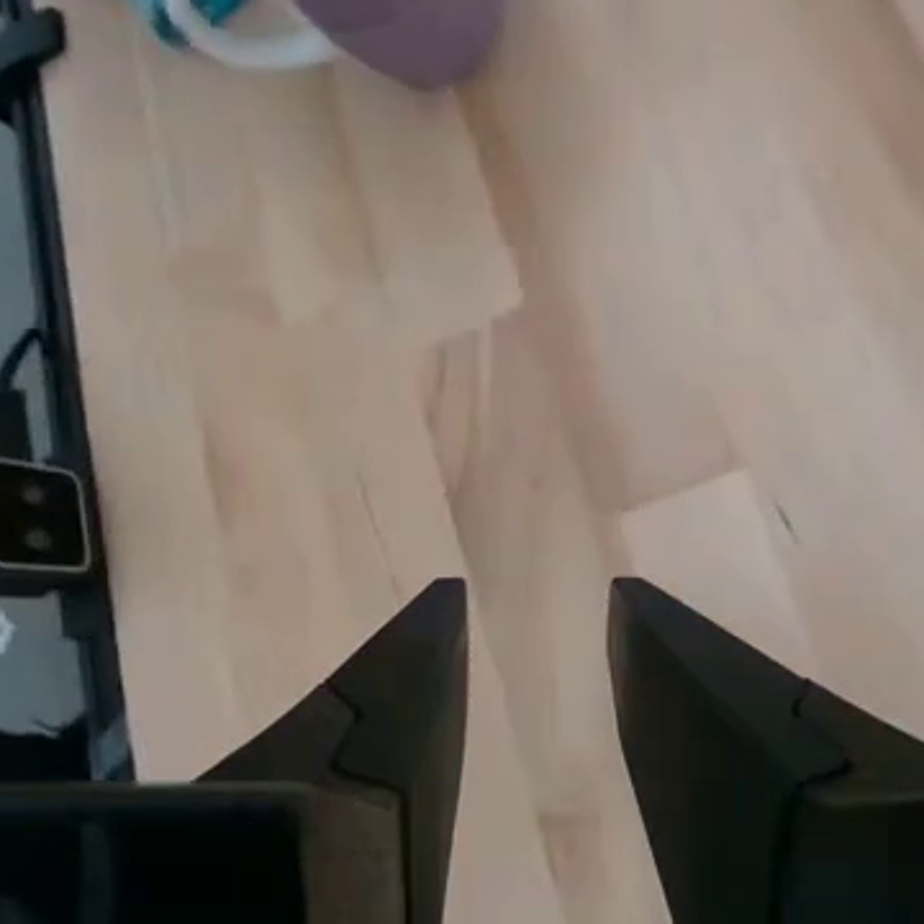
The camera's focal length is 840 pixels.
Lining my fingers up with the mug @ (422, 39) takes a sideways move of 29 mm to the left.
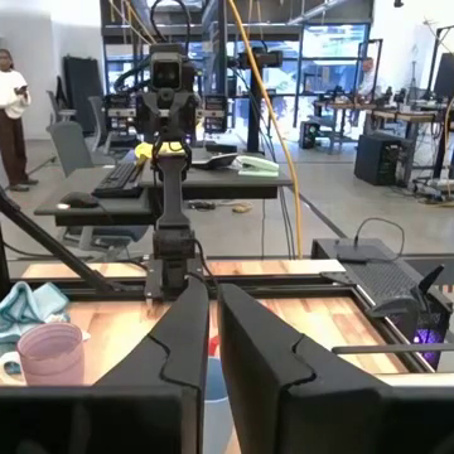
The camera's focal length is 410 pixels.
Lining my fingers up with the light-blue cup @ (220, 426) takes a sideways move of 36 mm to the right.
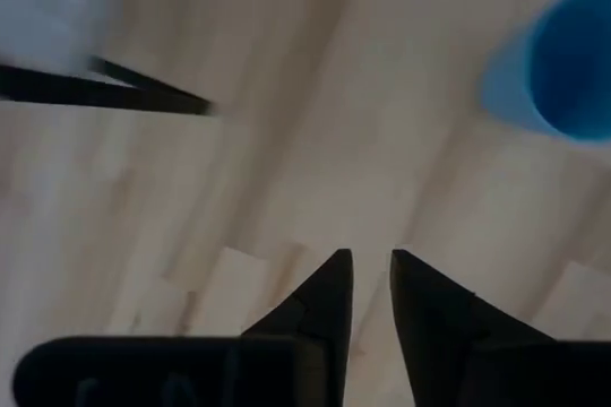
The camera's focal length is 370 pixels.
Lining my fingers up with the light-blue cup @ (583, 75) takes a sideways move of 152 mm to the right.
